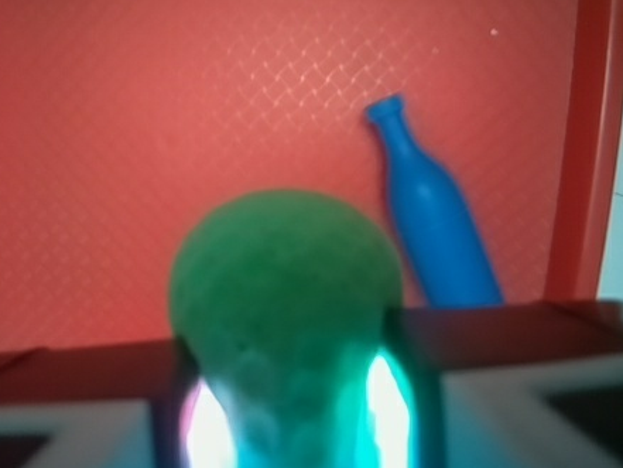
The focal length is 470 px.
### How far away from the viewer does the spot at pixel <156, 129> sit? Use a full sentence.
The distance between the lens and the spot at pixel <156, 129> is 8.8 inches.

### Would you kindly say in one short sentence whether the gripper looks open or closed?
The gripper appears to be closed around a rounded green object.

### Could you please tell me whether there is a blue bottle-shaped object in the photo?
Yes, there is a blue bottle-shaped object in the photo.

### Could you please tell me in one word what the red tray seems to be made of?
Plastic

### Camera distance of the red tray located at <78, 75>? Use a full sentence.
The red tray located at <78, 75> appears at a camera distance of 8.6 inches.

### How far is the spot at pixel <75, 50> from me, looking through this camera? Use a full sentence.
In this image, the depth of the spot at pixel <75, 50> is roughly 8.5 inches.

